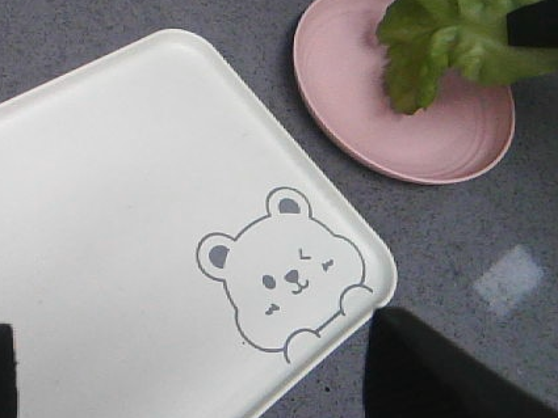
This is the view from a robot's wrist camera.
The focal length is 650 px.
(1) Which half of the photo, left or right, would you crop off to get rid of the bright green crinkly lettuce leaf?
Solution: right
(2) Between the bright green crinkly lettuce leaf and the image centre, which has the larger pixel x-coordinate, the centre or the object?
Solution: the object
